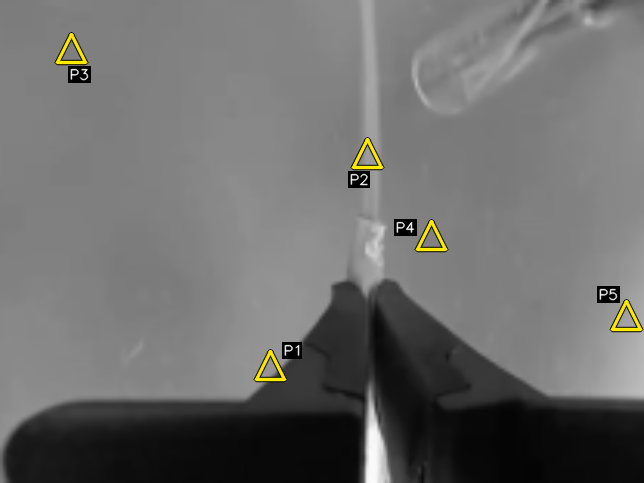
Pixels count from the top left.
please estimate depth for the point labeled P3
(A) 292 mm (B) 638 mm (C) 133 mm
A
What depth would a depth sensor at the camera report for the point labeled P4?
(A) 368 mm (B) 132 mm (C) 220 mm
A
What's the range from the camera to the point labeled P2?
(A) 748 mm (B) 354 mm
B
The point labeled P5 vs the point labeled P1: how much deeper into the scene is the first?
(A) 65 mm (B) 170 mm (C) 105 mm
C
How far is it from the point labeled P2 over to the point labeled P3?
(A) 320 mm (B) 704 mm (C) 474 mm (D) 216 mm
D
